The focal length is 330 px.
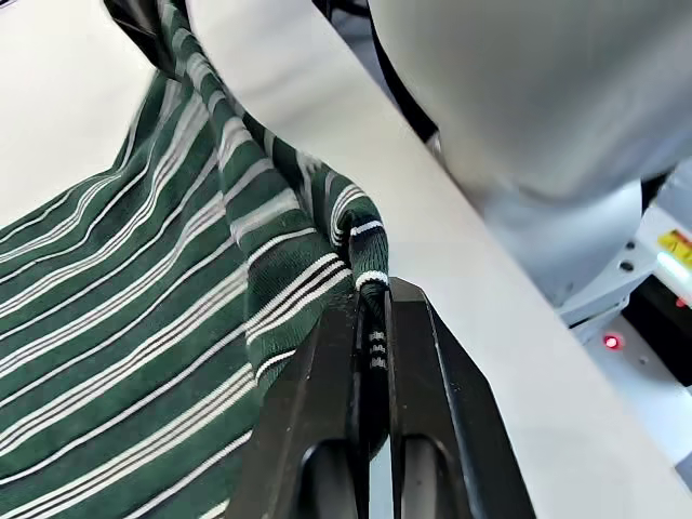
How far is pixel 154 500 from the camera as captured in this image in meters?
0.131

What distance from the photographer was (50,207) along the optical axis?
0.220 meters

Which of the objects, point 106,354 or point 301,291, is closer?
point 301,291

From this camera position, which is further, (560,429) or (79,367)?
(79,367)

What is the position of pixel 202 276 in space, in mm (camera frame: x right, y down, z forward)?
(-74, -1, 157)

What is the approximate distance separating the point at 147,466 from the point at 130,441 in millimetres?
13

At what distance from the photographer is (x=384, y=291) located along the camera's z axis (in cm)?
8.2

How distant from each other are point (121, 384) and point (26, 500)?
58 millimetres

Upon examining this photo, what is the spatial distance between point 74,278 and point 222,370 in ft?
0.405

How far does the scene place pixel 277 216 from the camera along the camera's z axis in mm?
144

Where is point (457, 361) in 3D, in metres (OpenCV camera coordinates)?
(0.020, 0.016, 0.064)

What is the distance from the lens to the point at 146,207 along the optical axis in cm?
19.6

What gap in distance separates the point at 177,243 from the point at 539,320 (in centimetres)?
17.7

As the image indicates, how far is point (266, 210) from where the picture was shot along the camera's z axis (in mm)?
149

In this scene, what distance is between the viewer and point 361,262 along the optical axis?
0.092m

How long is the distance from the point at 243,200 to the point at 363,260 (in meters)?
0.091

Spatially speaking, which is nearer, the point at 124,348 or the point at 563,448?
the point at 563,448

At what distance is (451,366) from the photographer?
0.063 metres

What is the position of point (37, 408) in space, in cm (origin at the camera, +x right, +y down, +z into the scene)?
(-14.8, 6.0, 15.0)

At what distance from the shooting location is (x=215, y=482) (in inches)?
4.77
